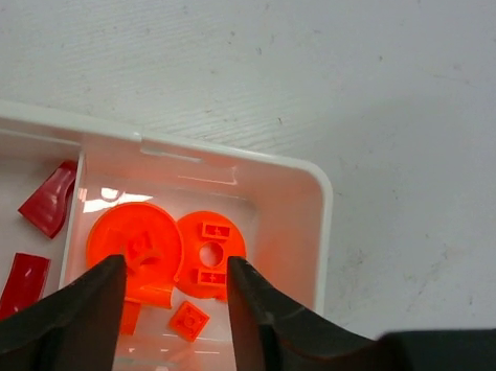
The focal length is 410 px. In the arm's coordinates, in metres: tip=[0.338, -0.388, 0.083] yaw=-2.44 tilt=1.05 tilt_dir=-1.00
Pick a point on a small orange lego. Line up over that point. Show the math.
Small orange lego: pixel (188, 321)
Going straight down, the gripper lands at: (160, 268)
Gap right in the picture ≈ 0.018 m
Gap up in the picture ≈ -0.027 m
Picture right, in the arm's axes = (cos(yaw), sin(yaw)) = (cos(-2.44), sin(-2.44)) = (-0.764, -0.645)
Picture up, in the arm's axes = (-sin(yaw), cos(yaw)) = (0.645, -0.764)
Move = gap right × picture right + gap up × picture up = 0.018 × (-0.764, -0.645) + (-0.027) × (0.645, -0.764) = (-0.031, 0.009) m
Goal = tip + move = (0.338, -0.388) + (-0.031, 0.009) = (0.307, -0.379) m
Distance to move = √((-0.031)² + 0.009²) = 0.032 m
Lined up to begin with (within 0.02 m)? 0.032 ≥ 0.02, so no
